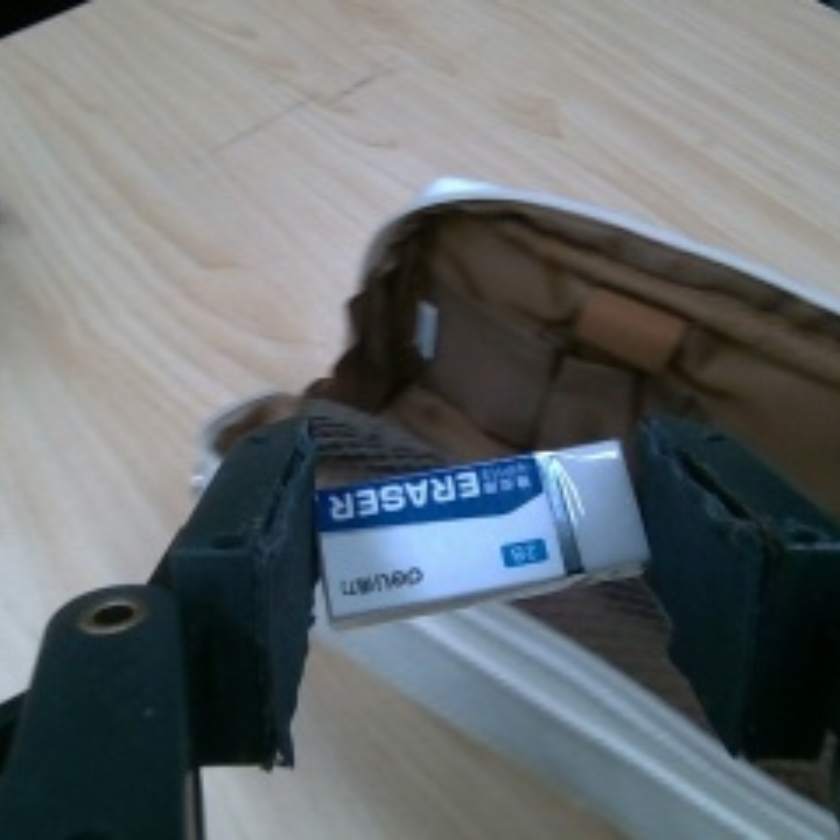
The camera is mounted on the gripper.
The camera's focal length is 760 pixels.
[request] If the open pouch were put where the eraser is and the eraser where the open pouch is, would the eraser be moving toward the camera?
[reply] no
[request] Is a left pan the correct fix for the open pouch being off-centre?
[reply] no
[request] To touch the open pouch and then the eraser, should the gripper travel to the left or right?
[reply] left
